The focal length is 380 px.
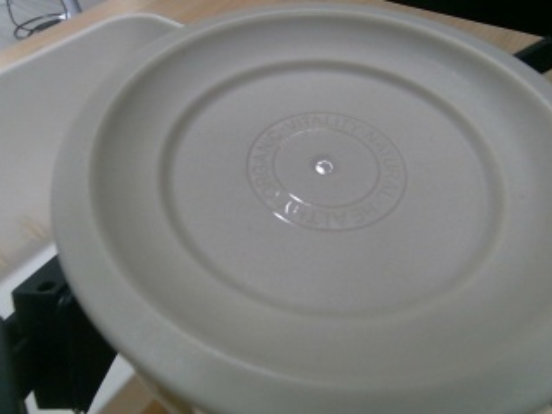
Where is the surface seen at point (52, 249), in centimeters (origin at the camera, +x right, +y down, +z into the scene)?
(-13.2, 2.5, 21.8)

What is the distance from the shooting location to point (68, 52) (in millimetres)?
193

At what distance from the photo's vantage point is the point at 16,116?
18.6cm

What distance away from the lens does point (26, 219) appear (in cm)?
21.0

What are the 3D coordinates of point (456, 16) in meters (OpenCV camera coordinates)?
(0.189, -0.200, 0.393)

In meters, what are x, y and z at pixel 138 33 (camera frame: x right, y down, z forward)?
(-0.078, -0.098, 0.210)

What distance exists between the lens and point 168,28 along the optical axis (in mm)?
203

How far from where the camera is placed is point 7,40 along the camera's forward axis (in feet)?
5.394

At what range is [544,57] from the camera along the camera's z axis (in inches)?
10.83

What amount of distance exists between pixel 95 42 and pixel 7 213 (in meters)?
0.105

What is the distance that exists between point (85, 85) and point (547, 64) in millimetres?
318

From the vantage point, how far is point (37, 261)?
214 mm

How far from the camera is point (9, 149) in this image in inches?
7.47

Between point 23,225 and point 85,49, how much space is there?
104 mm

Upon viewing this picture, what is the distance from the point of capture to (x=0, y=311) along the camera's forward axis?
0.196 metres
